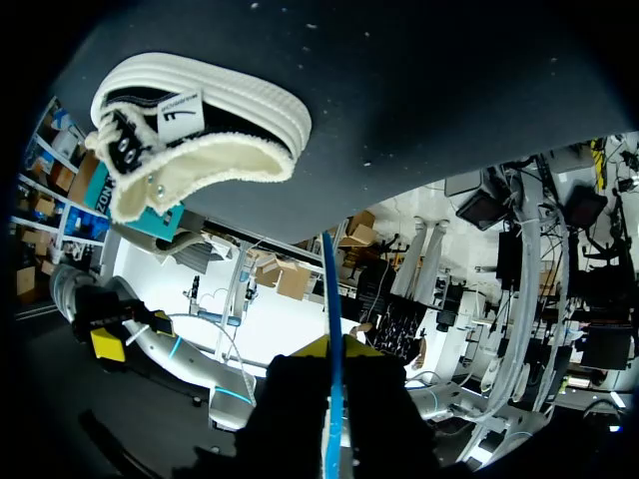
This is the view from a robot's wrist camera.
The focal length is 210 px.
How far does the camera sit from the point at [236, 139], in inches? 4.3 inches
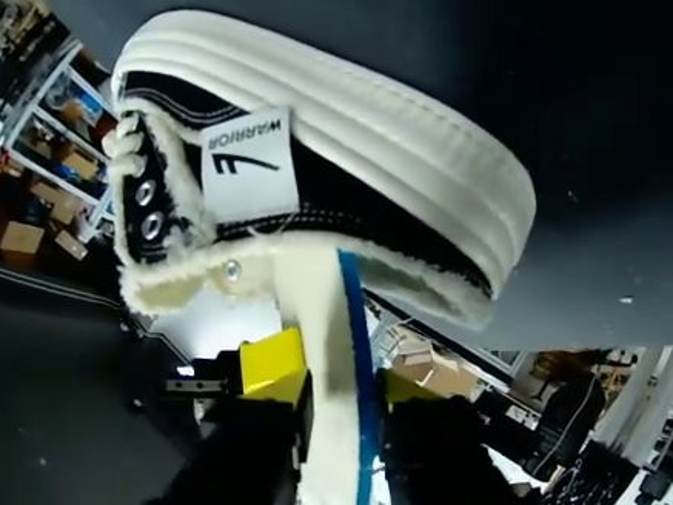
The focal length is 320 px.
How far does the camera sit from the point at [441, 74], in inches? 3.1 inches
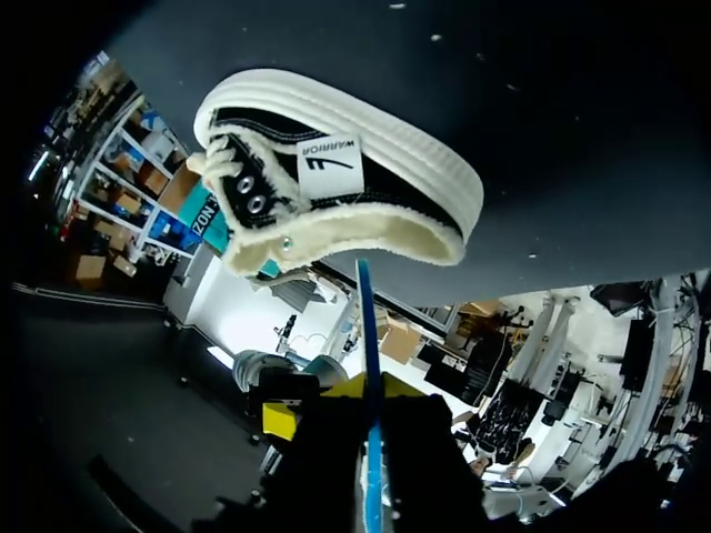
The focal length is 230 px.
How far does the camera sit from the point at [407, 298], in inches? 25.3 inches
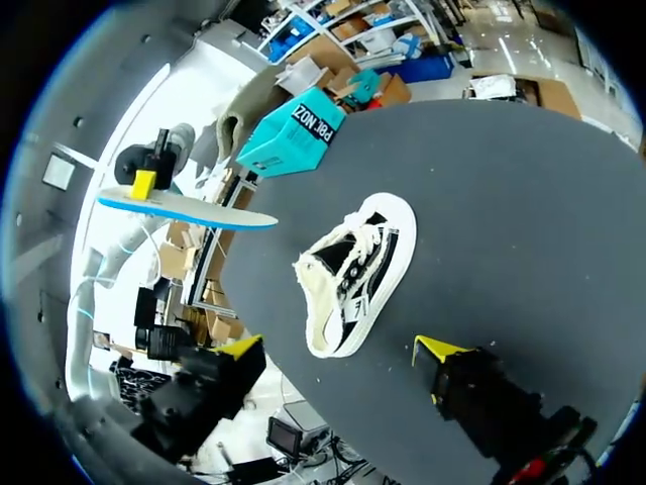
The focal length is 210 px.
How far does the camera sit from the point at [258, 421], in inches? 55.4 inches
